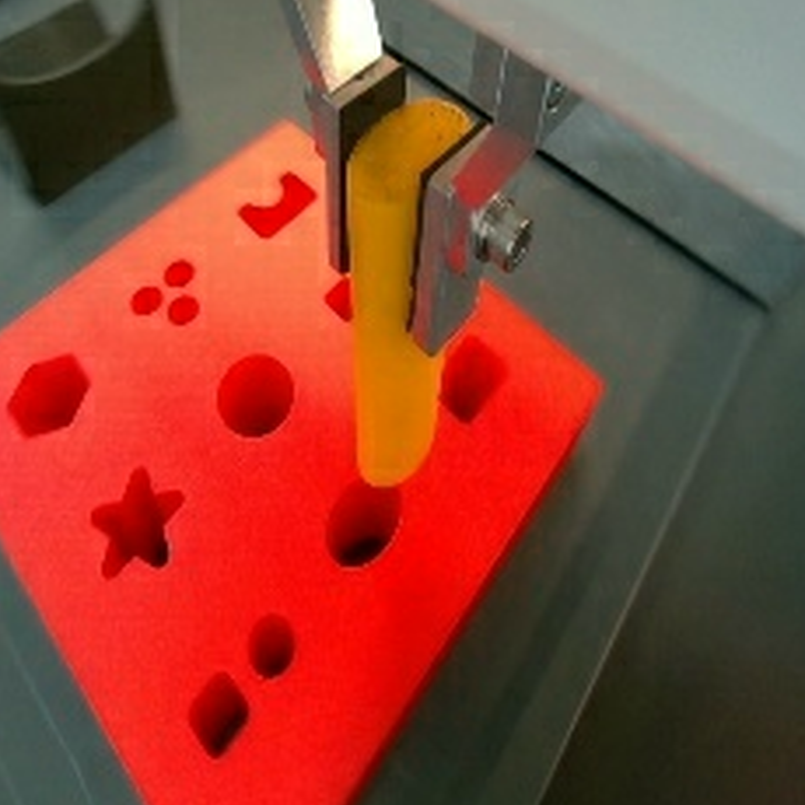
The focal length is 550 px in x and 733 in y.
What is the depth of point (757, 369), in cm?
31.5
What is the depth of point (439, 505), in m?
0.23
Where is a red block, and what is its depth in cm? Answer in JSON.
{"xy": [176, 491], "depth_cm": 23.3}
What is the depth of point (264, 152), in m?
0.34
